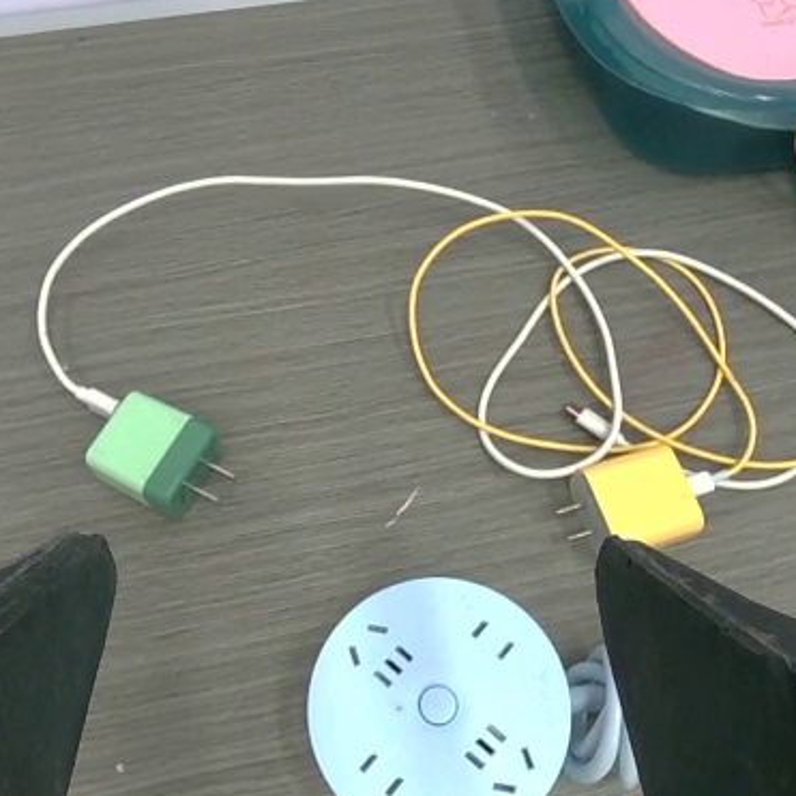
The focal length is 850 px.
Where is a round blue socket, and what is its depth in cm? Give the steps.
Pixel: (440, 700)
Opposite edges: (307, 713), (569, 713)
Apparent span = 569 - 307 = 262 px
Physical span: about 9.8 cm
Depth = focal length * physical span / apparent span = 850 * 9.8 / 262 = 31.8 cm
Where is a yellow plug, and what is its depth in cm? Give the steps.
Pixel: (636, 496)
Opposite edges: (581, 519), (692, 485)
Apparent span = sqrt((692 - 581)^2 + (519 - 485)^2) = 116 px
Physical span: about 4.9 cm
Depth = focal length * physical span / apparent span = 850 * 4.9 / 116 = 35.9 cm
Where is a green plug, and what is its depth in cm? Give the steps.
Pixel: (153, 453)
Opposite edges: (106, 426), (208, 482)
Apparent span = sqrt((208 - 106)^2 + (482 - 426)^2) = 116 px
Physical span: about 5.0 cm
Depth = focal length * physical span / apparent span = 850 * 5.0 / 116 = 36.6 cm
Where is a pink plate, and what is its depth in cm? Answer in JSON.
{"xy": [764, 7], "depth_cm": 46.0}
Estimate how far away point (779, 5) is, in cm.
46.1
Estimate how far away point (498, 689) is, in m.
0.32
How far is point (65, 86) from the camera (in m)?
0.47
